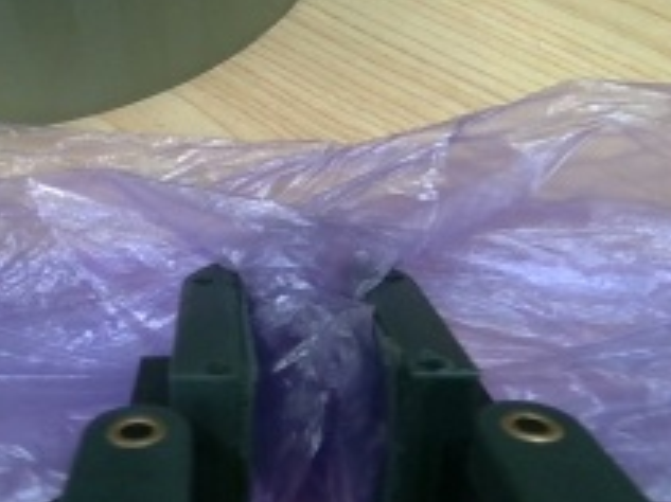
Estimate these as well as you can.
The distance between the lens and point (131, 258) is 3.9 in.
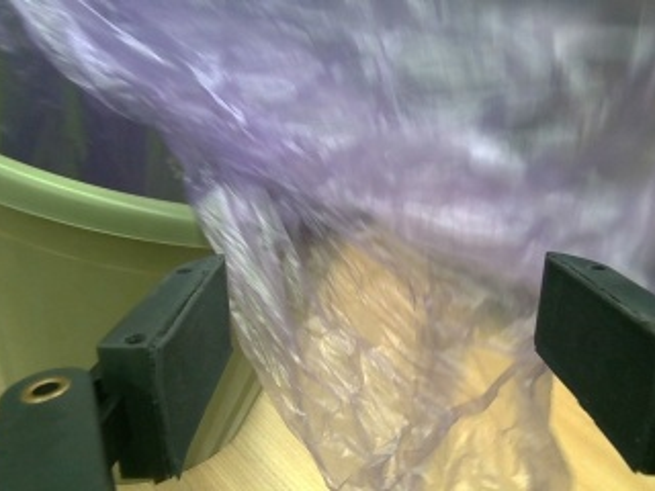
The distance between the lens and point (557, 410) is 16.1 in.
